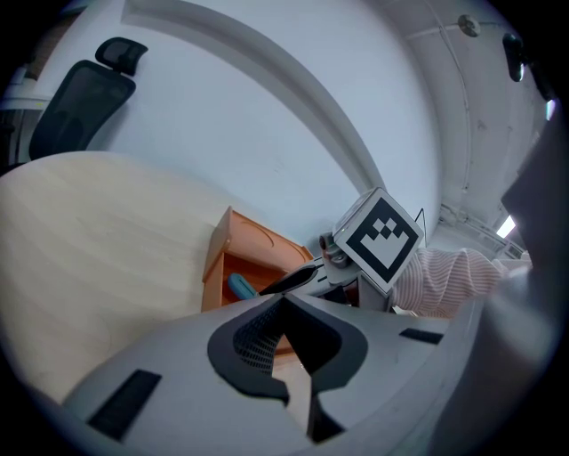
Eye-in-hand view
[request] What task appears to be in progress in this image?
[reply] Grippers appear to be handling items at an open orange container on a table.
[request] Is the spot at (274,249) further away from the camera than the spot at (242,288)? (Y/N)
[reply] Y.
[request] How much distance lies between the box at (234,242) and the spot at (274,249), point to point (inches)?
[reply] 4.0
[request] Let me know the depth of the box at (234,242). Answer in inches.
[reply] 7.5
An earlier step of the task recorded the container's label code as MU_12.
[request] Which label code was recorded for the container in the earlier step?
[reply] The recorded label code was MU_12.
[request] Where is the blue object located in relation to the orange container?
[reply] The blue object is in the orange container.
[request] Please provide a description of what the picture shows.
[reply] A wide-angle wrist view shows a gripper in the foreground, a pale round-edged table with an open orange container, a second device bearing a black-and-white marker, a person's striped sleeve, and a dark office chair against a white wall.
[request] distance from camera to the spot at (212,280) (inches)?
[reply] 6.2
